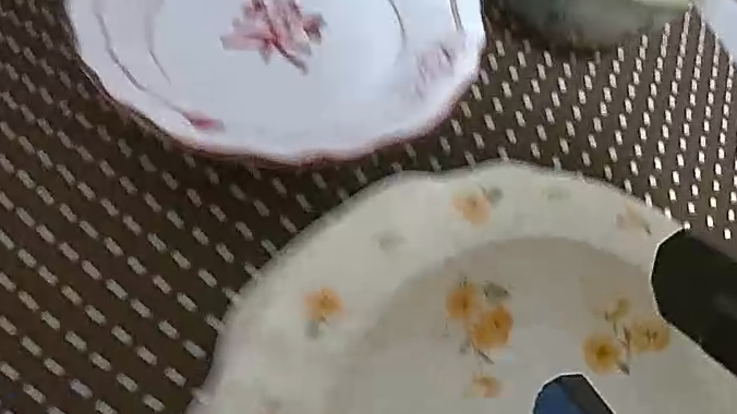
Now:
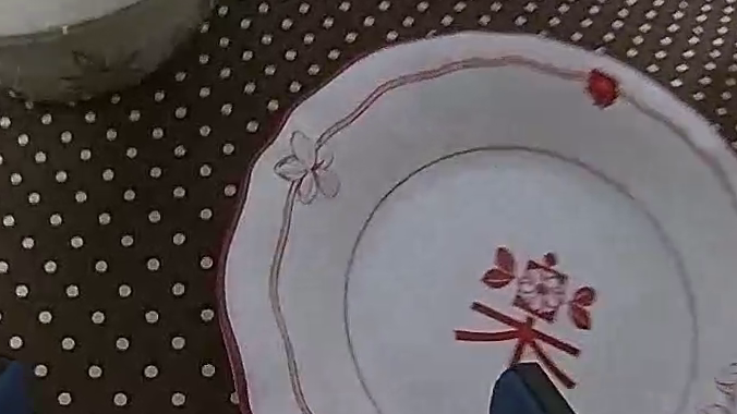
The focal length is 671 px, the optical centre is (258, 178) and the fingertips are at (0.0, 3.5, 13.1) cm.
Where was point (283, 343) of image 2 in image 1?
[102, 31]
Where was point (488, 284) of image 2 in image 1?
[244, 12]
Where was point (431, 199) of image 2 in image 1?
out of view
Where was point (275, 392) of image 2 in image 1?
[96, 49]
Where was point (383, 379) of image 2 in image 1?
[169, 59]
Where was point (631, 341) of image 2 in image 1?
[352, 43]
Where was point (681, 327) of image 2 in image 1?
[393, 35]
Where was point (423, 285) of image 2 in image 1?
[200, 14]
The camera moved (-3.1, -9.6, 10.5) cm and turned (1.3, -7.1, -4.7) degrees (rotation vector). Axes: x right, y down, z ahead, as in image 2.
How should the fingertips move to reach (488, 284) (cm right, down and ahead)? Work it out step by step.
Match in image 1: (244, 12)
Lens distortion: small
With the camera's turn undone = (244, 12) rotated by (-1.3, 7.1, 4.7) degrees = (340, 30)
Parallax in y = 30 - 284 = -254 px
Pixels from centre = 30 - 178 = -148 px
Depth = (focal length * move down - pixels from centre * move ahead) / parallax = (671 * (-9.6) - (-148) * 10.5) / (-254) = (-6441.6 - (-1554)) / (-254) = -4887.6 / (-254) = 19.2 cm
Right of the camera ≈ 7.0 cm
Down from the camera ≈ 3.2 cm
From the fingertips = (right, down, depth) - fingertips = (7.0, 3.2, 19.2) - (0.0, 3.5, 13.1) = (7.0, -0.3, 6.1) cm
Between the fingers? no
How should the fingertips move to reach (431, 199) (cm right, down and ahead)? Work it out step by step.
Match in image 1: out of view, so can't triangulate
Depth ≈ 20.1 cm
Right of the camera = (x - centre x) * depth / focal length = (431 - 258) * 20.1 / 671 = 5.2 cm
Down from the camera = (y - centre y) * depth / focal length = (199 - 178) * 20.1 / 671 = 0.6 cm
From the fingertips = (right, down, depth) - fingertips = (5.2, 0.6, 20.1) - (0.0, 3.5, 13.1) = (5.2, -2.9, 7.0) cm
Between the fingers? no
